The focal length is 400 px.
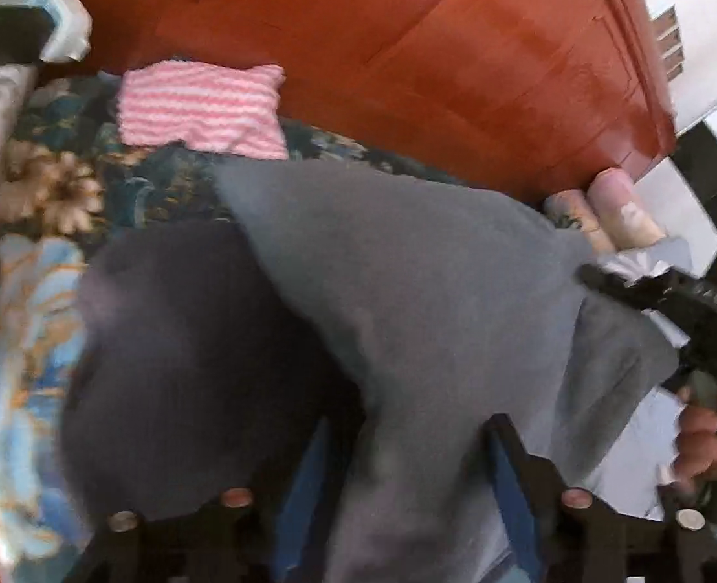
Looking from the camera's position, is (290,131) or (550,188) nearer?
(290,131)

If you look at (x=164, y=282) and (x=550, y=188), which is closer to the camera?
(x=164, y=282)

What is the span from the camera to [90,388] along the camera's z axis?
0.12 m

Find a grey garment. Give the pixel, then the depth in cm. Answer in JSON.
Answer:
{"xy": [415, 314], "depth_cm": 13.7}

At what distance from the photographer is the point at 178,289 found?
145 millimetres

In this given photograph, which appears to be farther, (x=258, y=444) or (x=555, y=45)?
(x=555, y=45)

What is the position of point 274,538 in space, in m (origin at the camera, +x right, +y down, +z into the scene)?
(-0.018, 0.048, 0.066)

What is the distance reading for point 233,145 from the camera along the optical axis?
0.40m

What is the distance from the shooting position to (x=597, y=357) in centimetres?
18.1

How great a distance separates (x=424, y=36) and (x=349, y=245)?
1.539 feet

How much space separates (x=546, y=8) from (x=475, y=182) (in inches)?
18.20

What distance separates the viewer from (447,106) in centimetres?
61.0

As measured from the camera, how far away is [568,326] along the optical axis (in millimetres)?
183

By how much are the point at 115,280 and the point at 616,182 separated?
1230mm

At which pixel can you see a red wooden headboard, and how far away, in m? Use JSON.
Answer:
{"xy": [396, 3], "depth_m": 0.398}

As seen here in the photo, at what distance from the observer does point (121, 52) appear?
32.5 centimetres

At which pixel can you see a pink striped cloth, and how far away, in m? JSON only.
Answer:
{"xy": [202, 110], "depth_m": 0.374}

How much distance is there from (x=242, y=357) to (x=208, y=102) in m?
0.35

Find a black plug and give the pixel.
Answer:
(40, 22)

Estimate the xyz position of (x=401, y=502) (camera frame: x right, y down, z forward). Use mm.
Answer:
(11, 62, 104)

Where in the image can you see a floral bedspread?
[27,275]

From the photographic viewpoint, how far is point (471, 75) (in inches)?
21.84
